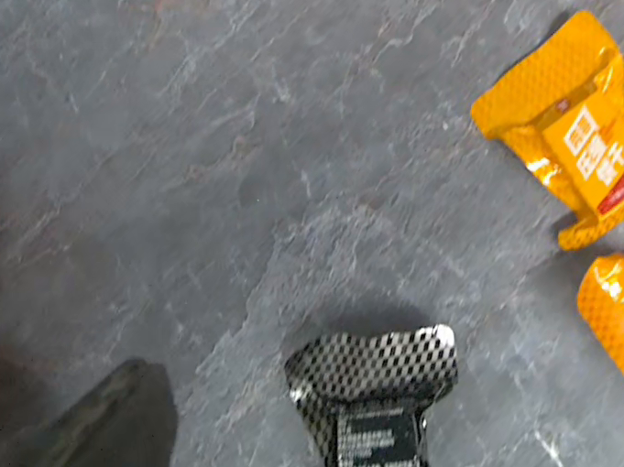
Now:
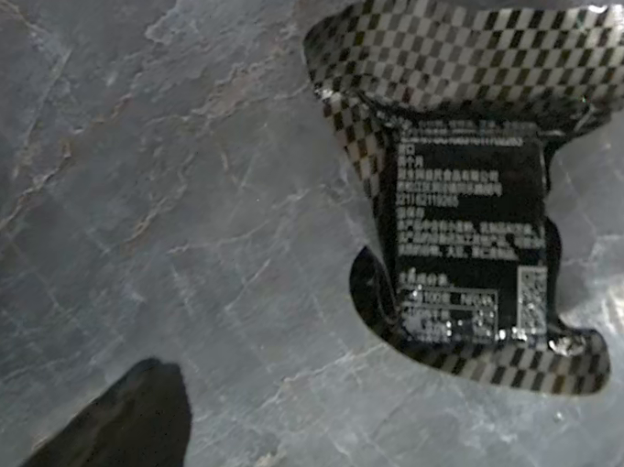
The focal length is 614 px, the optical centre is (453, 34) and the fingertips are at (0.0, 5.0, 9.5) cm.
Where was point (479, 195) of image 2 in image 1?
[382, 447]
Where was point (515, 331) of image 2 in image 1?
out of view
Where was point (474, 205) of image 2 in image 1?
[379, 453]
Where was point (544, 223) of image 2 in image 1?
[418, 459]
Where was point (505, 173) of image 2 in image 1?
[395, 431]
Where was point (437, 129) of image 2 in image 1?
[359, 409]
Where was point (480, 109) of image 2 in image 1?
[380, 394]
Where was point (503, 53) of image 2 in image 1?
[387, 360]
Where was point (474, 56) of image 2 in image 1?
[373, 363]
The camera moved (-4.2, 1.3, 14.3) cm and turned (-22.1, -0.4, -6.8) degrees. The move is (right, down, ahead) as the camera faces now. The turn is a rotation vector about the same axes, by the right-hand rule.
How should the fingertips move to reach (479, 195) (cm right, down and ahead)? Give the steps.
Same point in image 1: (382, 447)
Lens distortion: small
Without the rotation = (382, 447) rotated by (22.1, 0.4, 6.8) degrees = (368, 154)
Shift in x = 368 − 479 = -111 px
Pixels from centre = 368 − 453 = -85 px
Depth = (focal length × move right − pixels from centre × move ahead) ÷ shift = (614 × (-4.2) − (-85) × 14.3) ÷ (-111) = (-2578.8 − (-1215.5)) ÷ (-111) = -1363.3 ÷ (-111) = 12.3 cm
Right of the camera ≈ 0.5 cm
Down from the camera ≈ 3.0 cm
From the fingertips = (right, down, depth) − fingertips = (0.5, 3.0, 12.3) − (0.0, 5.0, 9.5) = (0.5, -2.0, 2.8) cm
Between the fingers? no
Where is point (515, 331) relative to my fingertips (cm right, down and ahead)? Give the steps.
Same point in image 1: out of view, so can't triangulate
Depth by eye ≈ 12.9 cm
Right of the camera ≈ 1.3 cm
Down from the camera ≈ 5.9 cm
From the fingertips = (right, down, depth) − fingertips = (1.3, 5.9, 12.9) − (0.0, 5.0, 9.5) = (1.3, 0.9, 3.4) cm
Between the fingers? no
